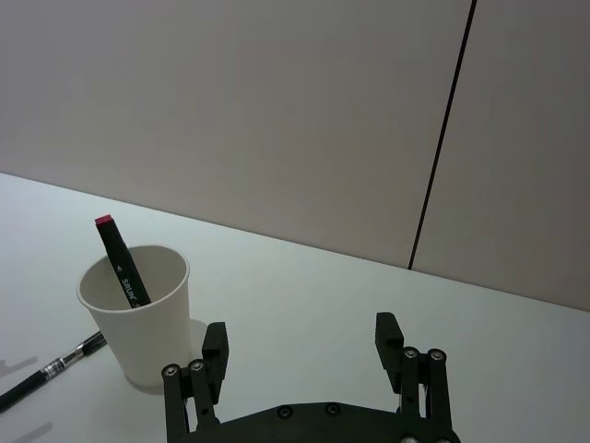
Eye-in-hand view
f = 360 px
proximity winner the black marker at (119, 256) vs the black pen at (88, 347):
The black marker.
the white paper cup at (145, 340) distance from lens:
29 centimeters.
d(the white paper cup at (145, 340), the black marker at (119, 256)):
8 centimeters.
